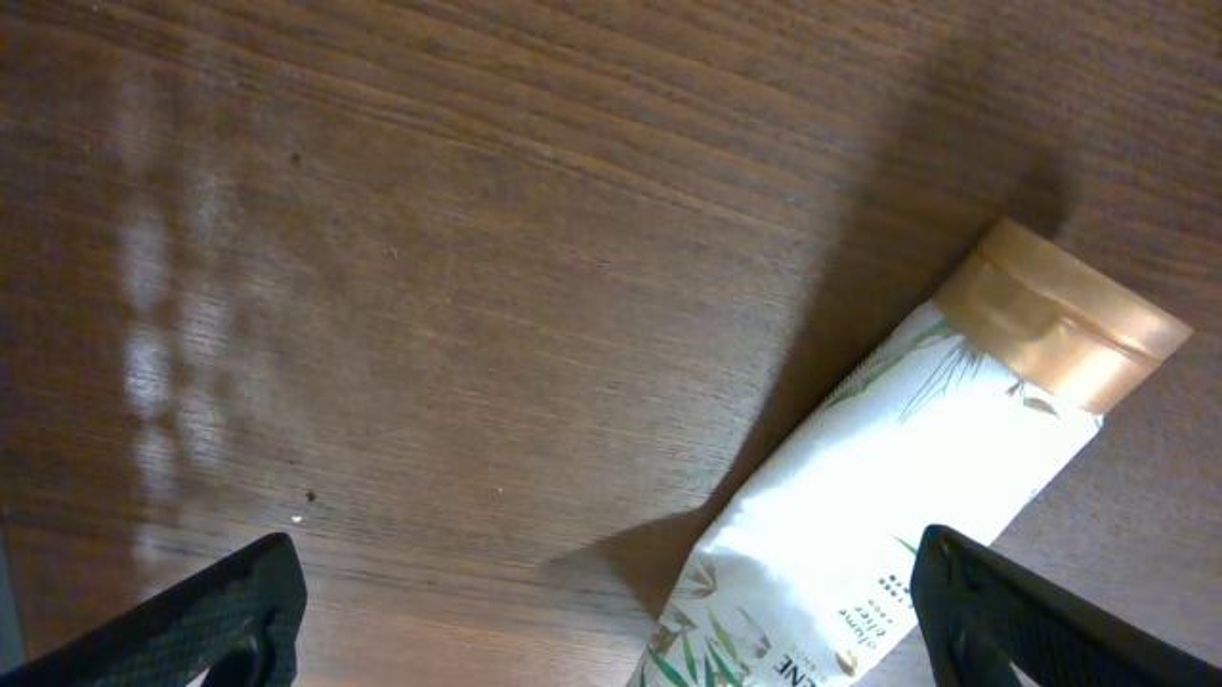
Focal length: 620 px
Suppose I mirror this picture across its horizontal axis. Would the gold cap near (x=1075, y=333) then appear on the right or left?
Right
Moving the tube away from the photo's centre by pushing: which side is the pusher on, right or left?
Left
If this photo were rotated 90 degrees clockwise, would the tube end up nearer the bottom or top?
Bottom
